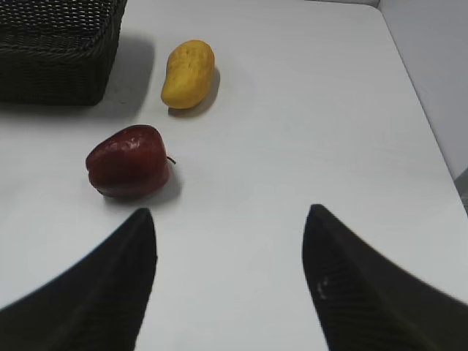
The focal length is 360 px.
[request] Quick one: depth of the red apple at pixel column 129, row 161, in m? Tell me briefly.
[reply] The red apple at pixel column 129, row 161 appears at a camera distance of 0.338 m.
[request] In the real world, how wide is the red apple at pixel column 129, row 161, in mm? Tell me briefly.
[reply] The true width of the red apple at pixel column 129, row 161 is 78 mm.
